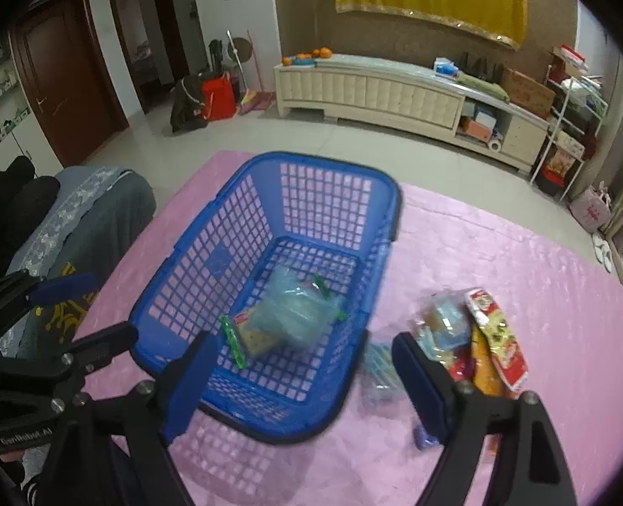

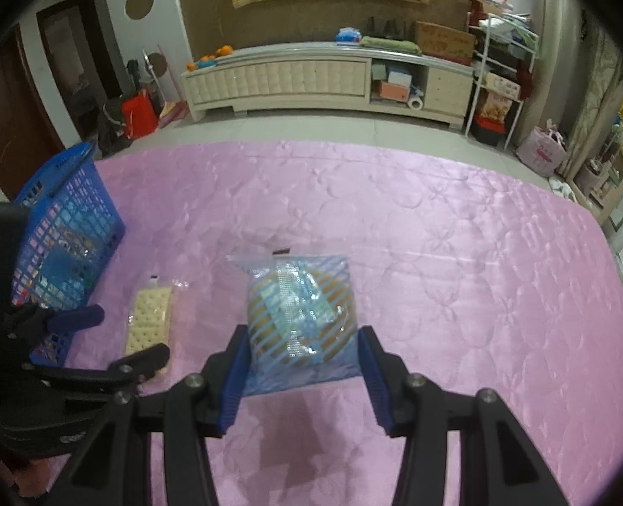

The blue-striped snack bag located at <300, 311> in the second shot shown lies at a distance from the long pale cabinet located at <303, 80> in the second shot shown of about 143.6cm.
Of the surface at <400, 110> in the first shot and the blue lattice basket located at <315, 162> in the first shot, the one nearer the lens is the blue lattice basket located at <315, 162> in the first shot.
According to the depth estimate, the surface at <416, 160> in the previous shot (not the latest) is 120.4cm from the camera.
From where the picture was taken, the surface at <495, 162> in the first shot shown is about 122.5cm away.
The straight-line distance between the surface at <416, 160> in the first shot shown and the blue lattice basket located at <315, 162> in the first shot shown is 114.2cm.
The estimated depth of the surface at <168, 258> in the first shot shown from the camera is 20.4cm.
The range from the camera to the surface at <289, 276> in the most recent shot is 13.6cm.
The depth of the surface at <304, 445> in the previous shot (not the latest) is 20.9cm.
